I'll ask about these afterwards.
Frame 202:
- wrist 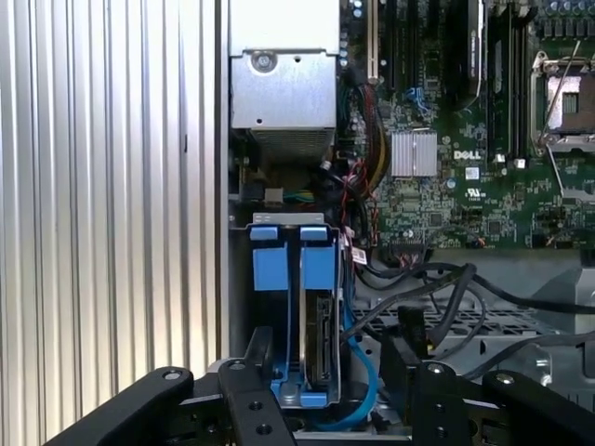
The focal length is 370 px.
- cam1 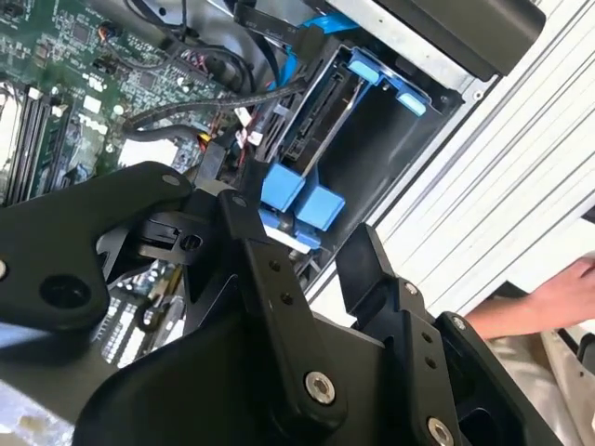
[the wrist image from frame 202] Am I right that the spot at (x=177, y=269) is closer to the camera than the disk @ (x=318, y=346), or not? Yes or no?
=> No
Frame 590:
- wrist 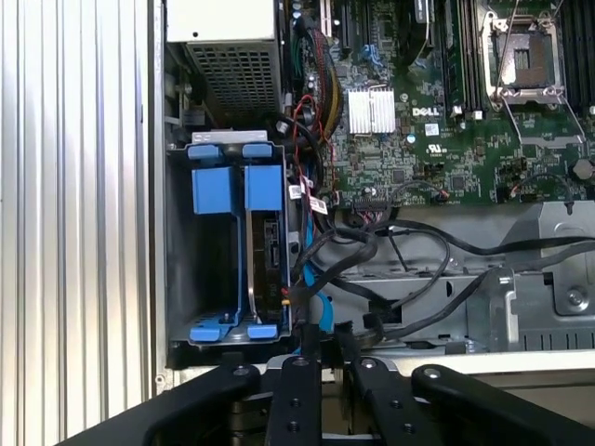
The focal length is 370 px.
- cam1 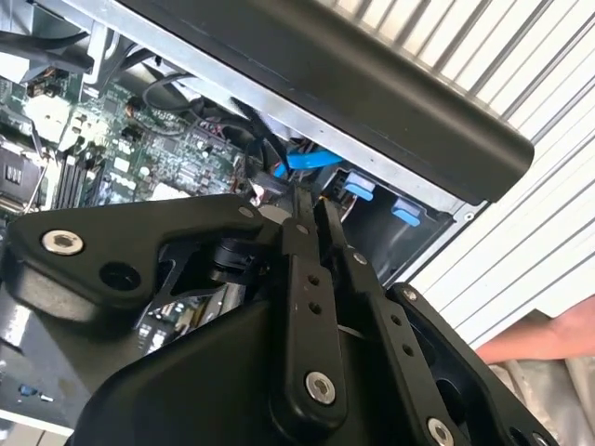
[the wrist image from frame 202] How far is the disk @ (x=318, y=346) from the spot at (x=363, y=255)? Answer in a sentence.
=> The spot at (x=363, y=255) lies at a distance from the disk @ (x=318, y=346) of about 0.108m.
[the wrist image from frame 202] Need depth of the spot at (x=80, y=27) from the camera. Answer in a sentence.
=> From where the picture was taken, the spot at (x=80, y=27) is about 0.376m away.
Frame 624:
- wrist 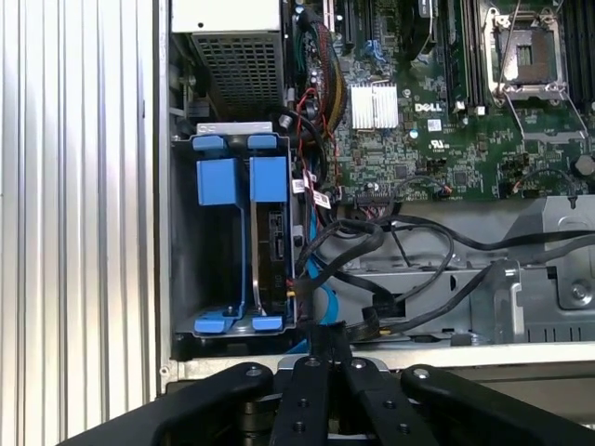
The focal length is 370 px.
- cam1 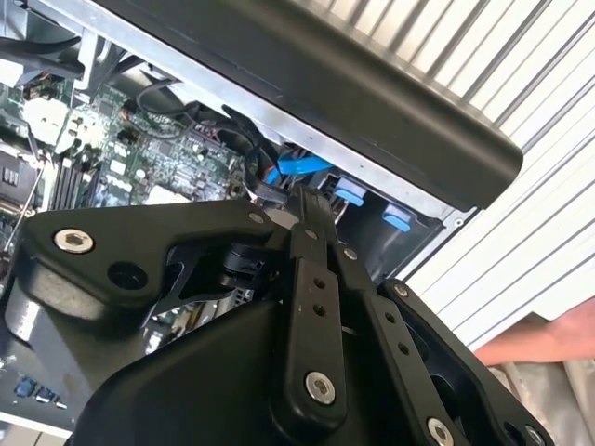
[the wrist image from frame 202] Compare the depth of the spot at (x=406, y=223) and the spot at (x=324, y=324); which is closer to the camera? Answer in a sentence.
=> Of the spot at (x=406, y=223) and the spot at (x=324, y=324), the shallower in depth is the spot at (x=324, y=324).
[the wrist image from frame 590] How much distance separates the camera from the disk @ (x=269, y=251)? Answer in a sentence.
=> Looking through the camera, the disk @ (x=269, y=251) is about 0.217m away.
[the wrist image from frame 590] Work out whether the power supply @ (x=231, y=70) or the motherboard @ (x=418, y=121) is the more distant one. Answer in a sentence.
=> Between the motherboard @ (x=418, y=121) and the power supply @ (x=231, y=70), the one that lies farther from the camera is the motherboard.
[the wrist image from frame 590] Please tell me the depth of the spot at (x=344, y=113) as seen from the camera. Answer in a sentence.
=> From where the picture was taken, the spot at (x=344, y=113) is about 0.353m away.
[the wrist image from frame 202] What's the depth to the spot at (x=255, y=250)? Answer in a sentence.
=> The distance between the lens and the spot at (x=255, y=250) is 0.227m.
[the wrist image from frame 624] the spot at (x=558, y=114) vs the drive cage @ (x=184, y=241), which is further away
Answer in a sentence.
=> As for the spot at (x=558, y=114) and the drive cage @ (x=184, y=241), the farther away is the spot at (x=558, y=114).
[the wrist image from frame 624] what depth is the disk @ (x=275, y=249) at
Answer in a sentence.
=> The depth of the disk @ (x=275, y=249) is 0.216m.
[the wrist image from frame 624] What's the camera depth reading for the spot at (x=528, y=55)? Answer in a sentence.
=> The camera's distance to the spot at (x=528, y=55) comes out to 0.363m.
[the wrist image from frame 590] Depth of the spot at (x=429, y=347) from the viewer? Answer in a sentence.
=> Relative to the camera, the spot at (x=429, y=347) sits at a depth of 0.248m.
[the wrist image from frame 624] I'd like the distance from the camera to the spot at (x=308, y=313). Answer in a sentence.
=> Measured from the camera, the spot at (x=308, y=313) is 0.224m away.
